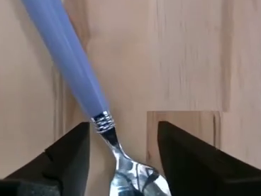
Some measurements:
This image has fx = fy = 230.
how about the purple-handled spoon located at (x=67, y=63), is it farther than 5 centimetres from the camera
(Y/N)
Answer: Y
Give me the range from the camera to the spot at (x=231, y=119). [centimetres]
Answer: about 12.6 centimetres
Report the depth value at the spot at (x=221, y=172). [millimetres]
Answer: about 64 millimetres
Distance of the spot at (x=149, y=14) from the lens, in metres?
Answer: about 0.118 metres
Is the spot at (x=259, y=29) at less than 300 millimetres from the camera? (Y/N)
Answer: Y
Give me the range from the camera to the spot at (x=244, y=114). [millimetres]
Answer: about 126 millimetres
